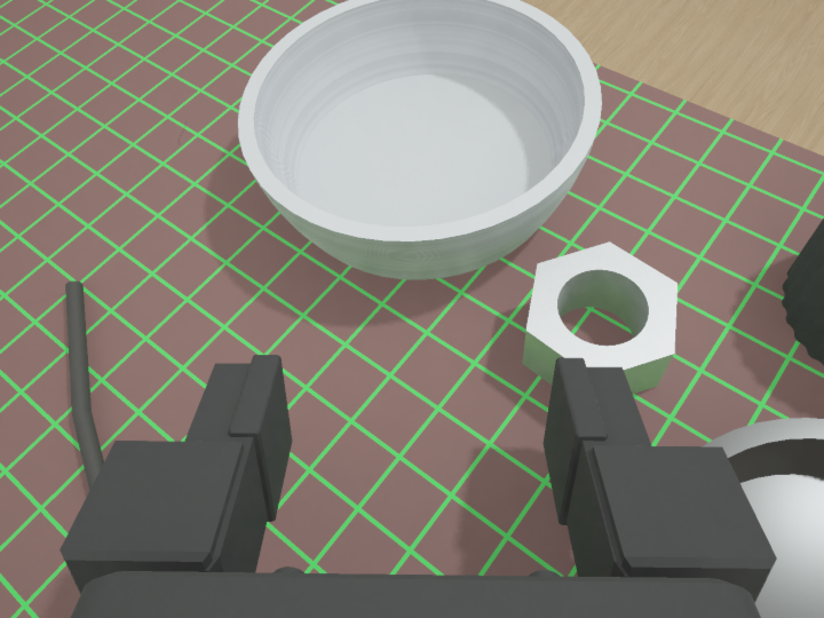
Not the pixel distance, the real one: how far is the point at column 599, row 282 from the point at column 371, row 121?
91 mm.

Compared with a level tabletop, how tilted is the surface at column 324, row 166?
0 degrees.

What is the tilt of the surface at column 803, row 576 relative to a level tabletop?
0 degrees.

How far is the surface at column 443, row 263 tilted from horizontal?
73 degrees.

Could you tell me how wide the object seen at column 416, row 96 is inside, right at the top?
87 mm.

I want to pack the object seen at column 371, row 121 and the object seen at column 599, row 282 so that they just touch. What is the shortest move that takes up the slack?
9 mm.

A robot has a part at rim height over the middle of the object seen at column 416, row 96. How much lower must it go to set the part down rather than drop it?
24 mm.

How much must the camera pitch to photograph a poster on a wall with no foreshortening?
58 degrees.

